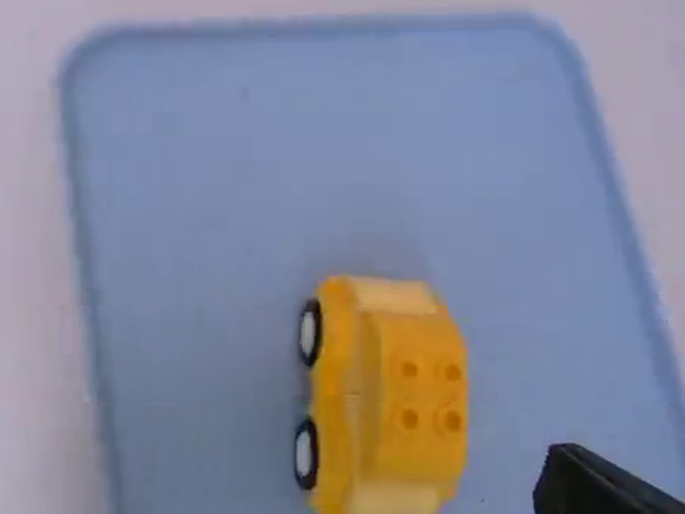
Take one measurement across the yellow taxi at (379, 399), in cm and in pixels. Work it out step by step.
Real size ≈ 6.0 cm
Edges: (309, 397), (467, 403)
Size in pixels = √((467 − 309)² + (403 − 397)²) = 158 px
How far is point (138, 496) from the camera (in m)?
0.233
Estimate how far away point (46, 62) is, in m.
0.267
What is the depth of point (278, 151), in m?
0.279
